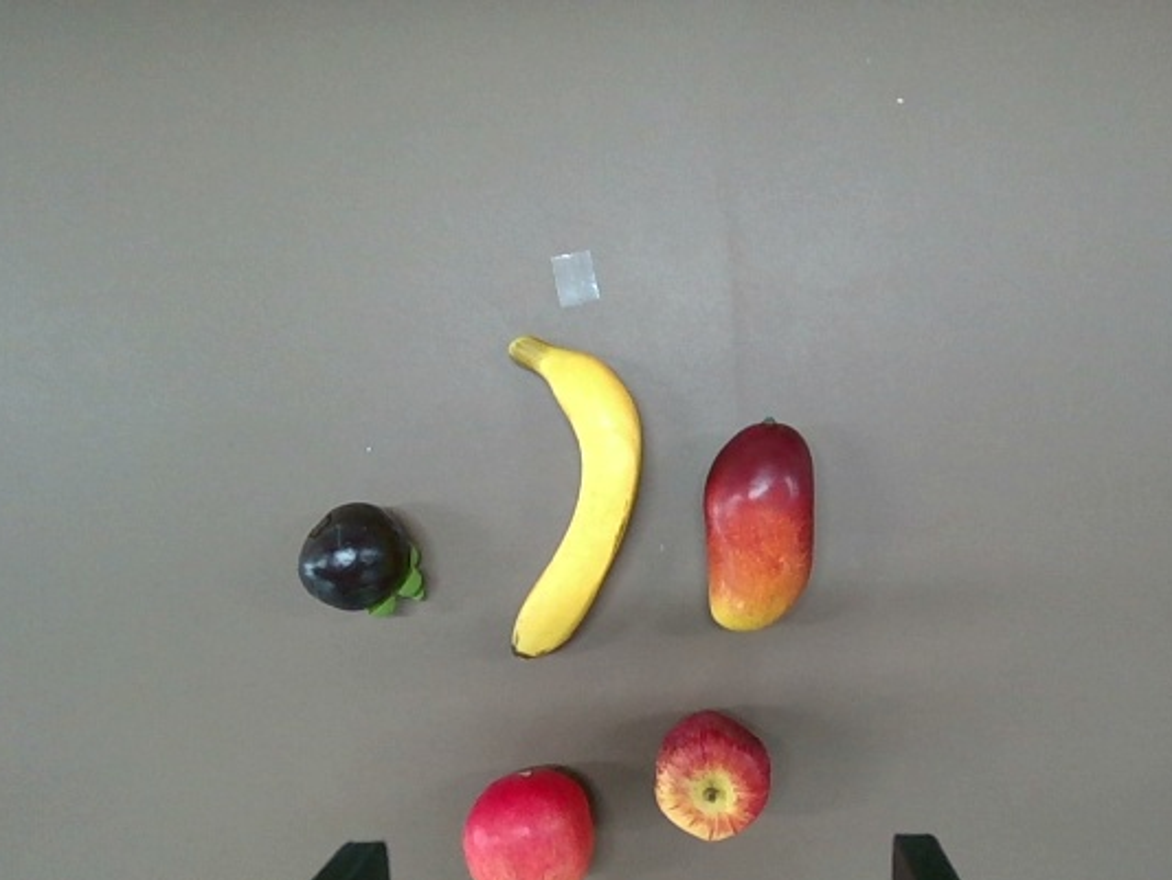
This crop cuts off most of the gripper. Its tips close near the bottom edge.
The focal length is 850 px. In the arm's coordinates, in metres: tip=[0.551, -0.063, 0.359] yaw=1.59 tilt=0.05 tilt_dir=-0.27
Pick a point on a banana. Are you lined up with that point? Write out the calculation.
Banana: pixel (602, 415)
Going straight down, the gripper lands at: (693, 554)
Offset right in the image ~ -0.049 m
Offset up in the image ~ 0.086 m
Image right, in the arm's axes = (cos(yaw), sin(yaw)) = (cos(1.59), sin(1.59)) = (-0.019, 1.000)
Image up, in the arm's axes = (-sin(yaw), cos(yaw)) = (-1.000, -0.019)
Move = offset right * image right + offset up * image up = -0.049 * (-0.019, 1.000) + 0.086 * (-1.000, -0.019) = (-0.085, -0.051) m
New position = tip + move = (0.551, -0.063) + (-0.085, -0.051) = (0.466, -0.114) m
Length of the move = sqrt((-0.085)**2 + (-0.051)**2) = 0.099 m
Lined up (within 0.02 m)? 0.099 >= 0.02, so no
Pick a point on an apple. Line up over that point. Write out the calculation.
Apple: pixel (710, 766)
Going straight down, the gripper lands at: (693, 554)
Offset right in the image ~ 0.008 m
Offset up in the image ~ -0.113 m
Image right, in the arm's axes = (cos(yaw), sin(yaw)) = (cos(1.59), sin(1.59)) = (-0.019, 1.000)
Image up, in the arm's axes = (-sin(yaw), cos(yaw)) = (-1.000, -0.019)
Move = offset right * image right + offset up * image up = 0.008 * (-0.019, 1.000) + (-0.113) * (-1.000, -0.019) = (0.113, 0.010) m
New position = tip + move = (0.551, -0.063) + (0.113, 0.010) = (0.664, -0.053) m
Length of the move = sqrt(0.113**2 + 0.010**2) = 0.113 m
Lined up before the move (within 0.02 m)? 0.113 >= 0.02, so no
